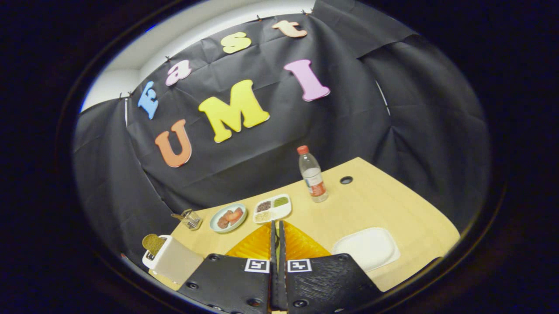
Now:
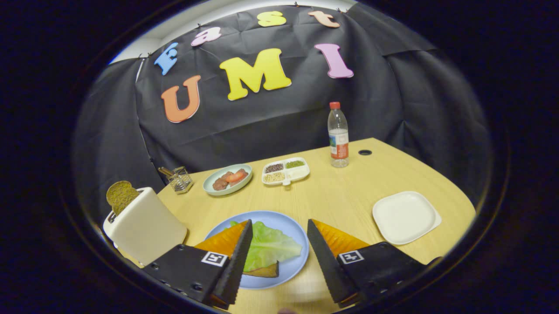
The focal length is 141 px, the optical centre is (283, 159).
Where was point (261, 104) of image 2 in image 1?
[246, 142]
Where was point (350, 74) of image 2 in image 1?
[326, 92]
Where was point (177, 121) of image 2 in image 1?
[176, 165]
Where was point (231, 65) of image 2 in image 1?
[209, 107]
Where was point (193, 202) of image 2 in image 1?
[204, 237]
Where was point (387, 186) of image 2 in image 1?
[357, 221]
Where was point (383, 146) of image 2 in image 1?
[366, 169]
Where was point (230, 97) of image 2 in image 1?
[217, 139]
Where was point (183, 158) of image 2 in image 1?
[190, 197]
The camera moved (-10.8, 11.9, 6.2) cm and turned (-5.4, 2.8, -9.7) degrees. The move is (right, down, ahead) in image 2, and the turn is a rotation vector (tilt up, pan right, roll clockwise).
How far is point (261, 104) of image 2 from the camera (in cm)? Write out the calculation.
Same point in image 1: (246, 142)
Lens distortion: too large to triangulate
Depth ≈ 69.4 cm
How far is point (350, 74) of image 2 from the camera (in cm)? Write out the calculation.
Same point in image 1: (326, 92)
Lens distortion: too large to triangulate
Depth ≈ 61.4 cm
